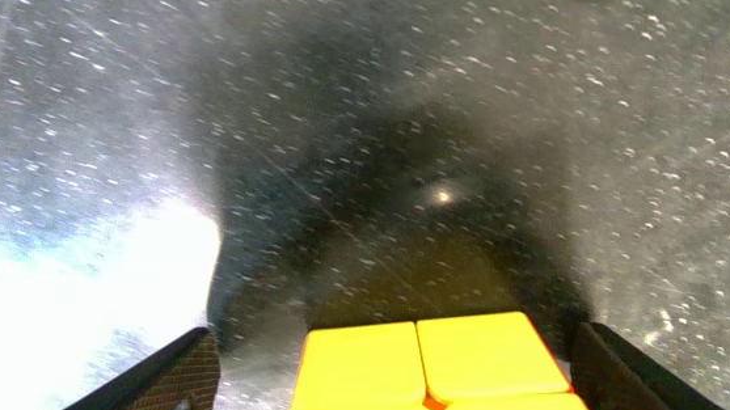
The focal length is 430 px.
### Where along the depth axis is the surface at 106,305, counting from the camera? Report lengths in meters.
Its depth is about 0.100 meters.

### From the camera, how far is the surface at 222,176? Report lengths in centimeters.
That's 9.0 centimeters.

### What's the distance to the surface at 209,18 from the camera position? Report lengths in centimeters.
About 8.1 centimeters.

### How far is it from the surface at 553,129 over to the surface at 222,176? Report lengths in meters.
Around 0.069 meters, point to point.

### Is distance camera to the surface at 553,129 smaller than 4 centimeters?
no

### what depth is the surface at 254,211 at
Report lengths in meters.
I'd say 0.093 meters.

